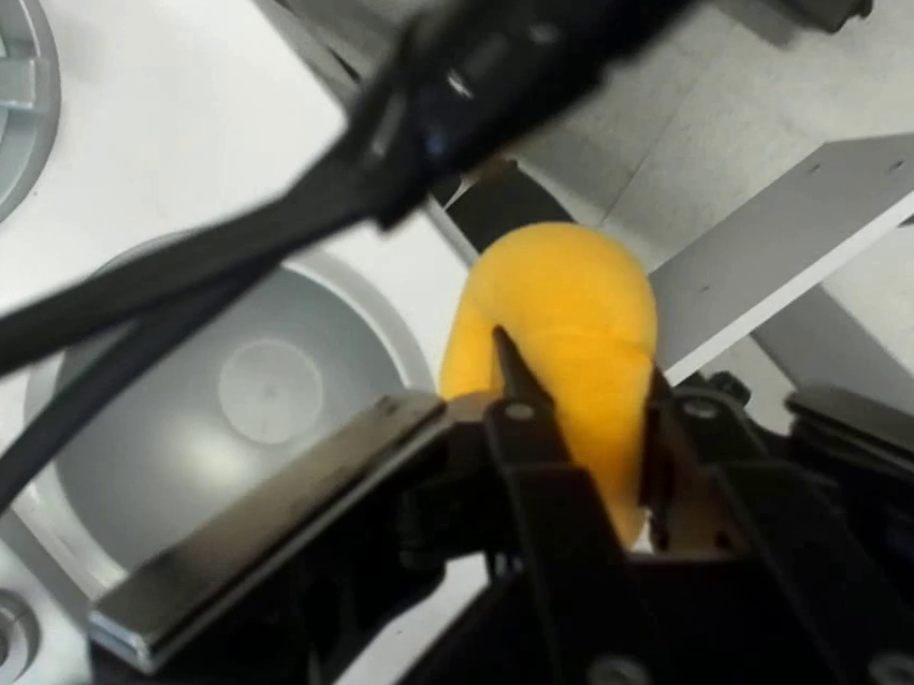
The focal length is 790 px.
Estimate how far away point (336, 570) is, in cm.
10.5
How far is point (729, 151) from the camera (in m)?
1.167
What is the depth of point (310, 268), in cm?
29.9
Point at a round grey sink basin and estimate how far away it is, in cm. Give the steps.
Location: (298, 359)
Edge pixels: (64, 506), (389, 307)
Size in pixels = sqrt((389 - 64)**2 + (506 - 307)**2) = 381 px
True size ~ 15.7 cm
Distance = focal length * true size / size in pixels = 790 * 15.7 / 381 = 32.6 cm
